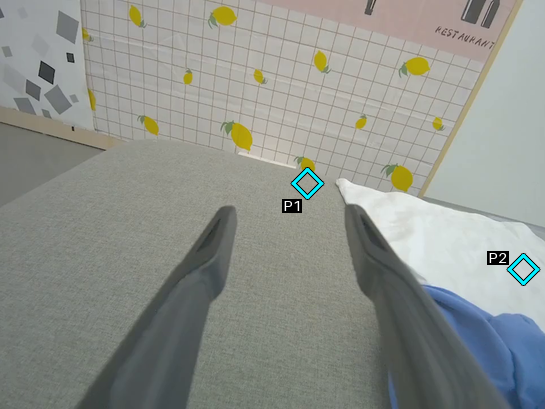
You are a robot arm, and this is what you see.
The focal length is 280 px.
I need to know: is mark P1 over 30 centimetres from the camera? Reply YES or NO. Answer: YES
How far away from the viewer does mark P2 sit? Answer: Approximately 34.1 centimetres.
